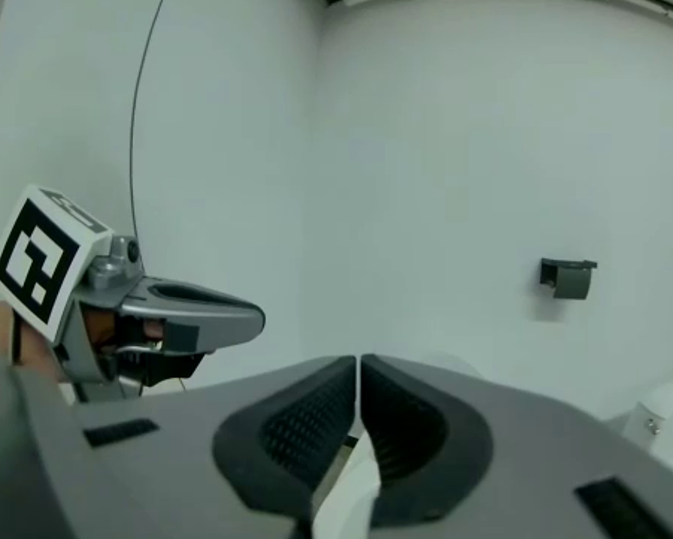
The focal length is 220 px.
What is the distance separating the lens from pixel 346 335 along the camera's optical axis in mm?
1021

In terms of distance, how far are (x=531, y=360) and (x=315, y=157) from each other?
1277 millimetres

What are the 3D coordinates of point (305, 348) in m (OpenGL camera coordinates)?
(-0.162, -0.407, -1.141)

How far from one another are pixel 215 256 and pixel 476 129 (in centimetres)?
103.4

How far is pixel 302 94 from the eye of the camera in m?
0.893

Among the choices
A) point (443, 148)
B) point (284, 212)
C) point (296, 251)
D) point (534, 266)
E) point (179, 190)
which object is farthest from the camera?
point (296, 251)

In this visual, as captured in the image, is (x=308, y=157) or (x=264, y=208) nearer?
(x=264, y=208)

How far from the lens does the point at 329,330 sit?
1.063m

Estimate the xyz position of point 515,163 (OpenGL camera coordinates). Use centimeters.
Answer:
(64.5, 37.1, -61.2)

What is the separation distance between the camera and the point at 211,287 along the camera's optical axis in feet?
2.212

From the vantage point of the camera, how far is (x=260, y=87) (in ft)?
2.251

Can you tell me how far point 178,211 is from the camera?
21.53 inches

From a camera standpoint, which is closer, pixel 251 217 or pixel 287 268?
pixel 251 217

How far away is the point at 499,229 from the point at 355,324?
0.699 metres

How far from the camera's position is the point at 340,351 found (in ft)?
3.428

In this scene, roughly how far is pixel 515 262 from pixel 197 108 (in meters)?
1.157

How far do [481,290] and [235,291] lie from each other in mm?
879

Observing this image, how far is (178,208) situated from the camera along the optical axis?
544 mm

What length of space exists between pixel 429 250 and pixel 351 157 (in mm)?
524

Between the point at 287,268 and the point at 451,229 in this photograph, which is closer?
the point at 451,229

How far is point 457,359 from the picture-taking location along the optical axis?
0.554 meters

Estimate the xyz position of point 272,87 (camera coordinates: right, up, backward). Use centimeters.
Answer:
(-27.8, 72.9, -73.4)

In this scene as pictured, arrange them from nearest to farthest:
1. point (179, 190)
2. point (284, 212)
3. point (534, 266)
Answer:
point (179, 190), point (534, 266), point (284, 212)
